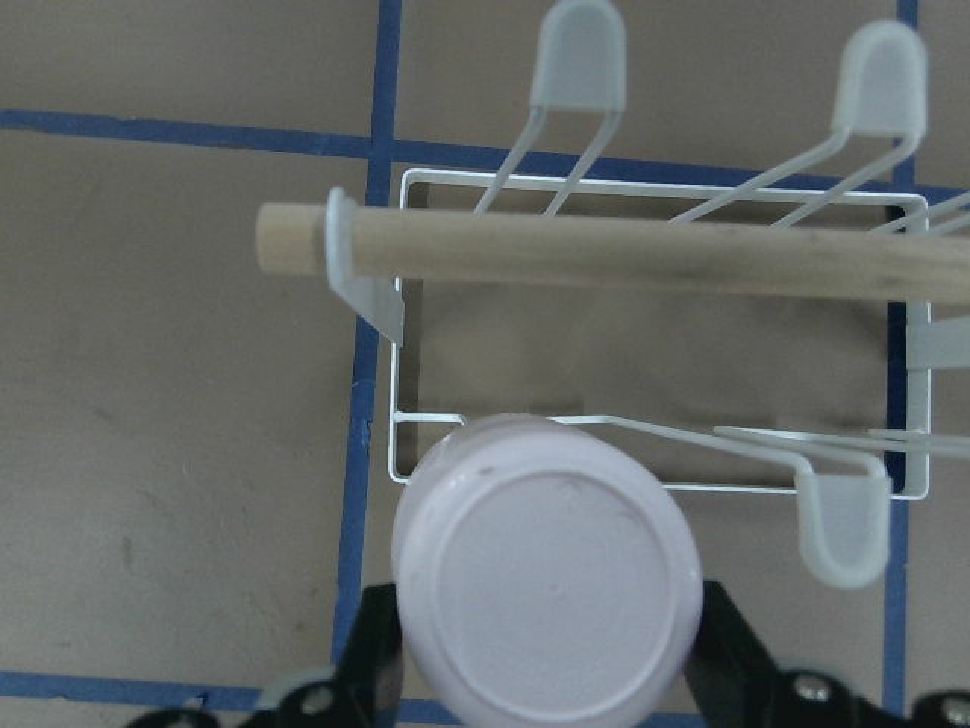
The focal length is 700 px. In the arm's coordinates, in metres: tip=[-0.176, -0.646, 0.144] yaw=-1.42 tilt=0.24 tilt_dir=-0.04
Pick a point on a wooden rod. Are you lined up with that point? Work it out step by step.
Wooden rod: at (409, 243)
Spot straight below the gripper: (539, 617)
Offset right in the picture ≈ -0.027 m
Offset up in the picture ≈ 0.076 m
Picture right, in the arm's axes = (cos(yaw), sin(yaw)) = (cos(-1.42), sin(-1.42)) = (0.150, -0.989)
Picture up, in the arm's axes = (-sin(yaw), cos(yaw)) = (0.989, 0.150)
Move = offset right · picture right + offset up · picture up = -0.027 · (0.150, -0.989) + 0.076 · (0.989, 0.150) = (0.071, 0.038) m
Target = tip + move = (-0.176, -0.646) + (0.071, 0.038) = (-0.105, -0.608) m
Distance to move = √(0.071² + 0.038²) = 0.081 m
Lined up (within 0.02 m)? 0.081 ≥ 0.02, so no
